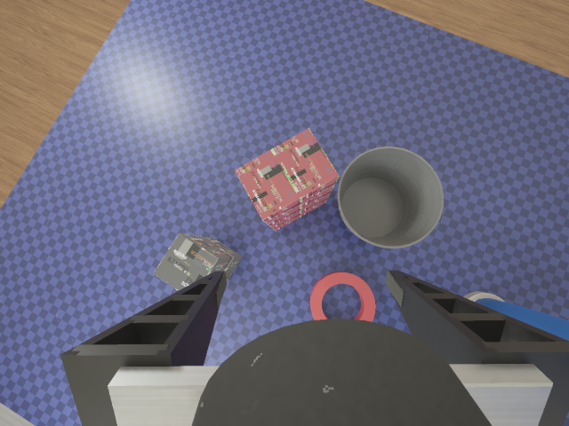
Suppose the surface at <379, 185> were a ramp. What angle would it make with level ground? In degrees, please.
1 deg.
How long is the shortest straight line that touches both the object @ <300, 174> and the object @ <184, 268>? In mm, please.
81 millimetres.
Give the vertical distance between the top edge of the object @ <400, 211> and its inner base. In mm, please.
107 millimetres.
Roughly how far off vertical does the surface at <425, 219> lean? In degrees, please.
10 deg.
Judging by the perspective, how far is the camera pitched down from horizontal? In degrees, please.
81 deg.
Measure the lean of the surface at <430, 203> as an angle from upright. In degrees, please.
9 deg.
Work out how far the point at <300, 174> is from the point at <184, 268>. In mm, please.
204 millimetres.
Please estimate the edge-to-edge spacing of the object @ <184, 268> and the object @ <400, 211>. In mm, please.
190 millimetres.
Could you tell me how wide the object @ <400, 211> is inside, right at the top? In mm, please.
157 millimetres.
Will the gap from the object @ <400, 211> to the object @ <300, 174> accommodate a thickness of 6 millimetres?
Yes.
